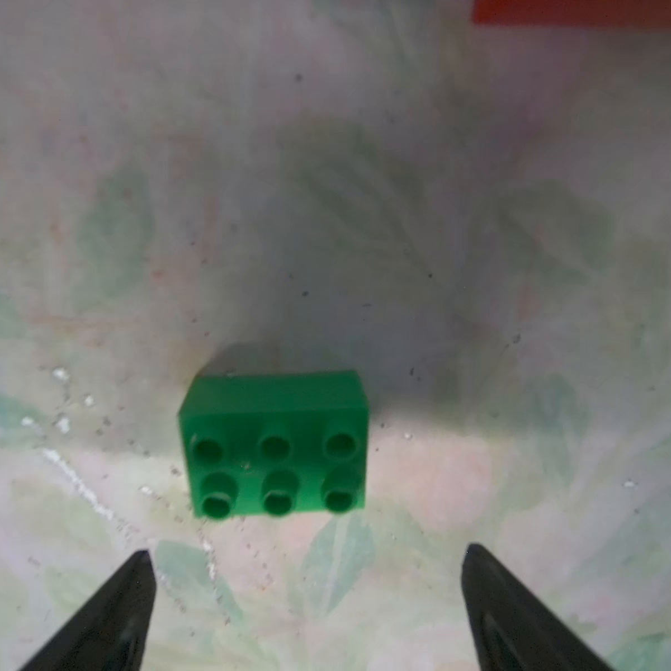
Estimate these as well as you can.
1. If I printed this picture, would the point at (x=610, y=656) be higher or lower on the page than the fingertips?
Lower
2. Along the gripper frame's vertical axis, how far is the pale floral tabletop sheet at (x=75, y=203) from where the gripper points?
0.076 metres up
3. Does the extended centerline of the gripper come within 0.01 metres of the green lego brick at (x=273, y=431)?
Nope
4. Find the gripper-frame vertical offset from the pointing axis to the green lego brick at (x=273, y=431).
0.031 metres up
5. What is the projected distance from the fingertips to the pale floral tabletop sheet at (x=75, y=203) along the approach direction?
Approx. 0.032 metres
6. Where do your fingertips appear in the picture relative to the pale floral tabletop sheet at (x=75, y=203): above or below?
Below
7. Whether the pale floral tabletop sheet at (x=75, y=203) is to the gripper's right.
Nope
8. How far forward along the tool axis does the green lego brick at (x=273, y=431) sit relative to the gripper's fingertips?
Approx. 0.009 metres
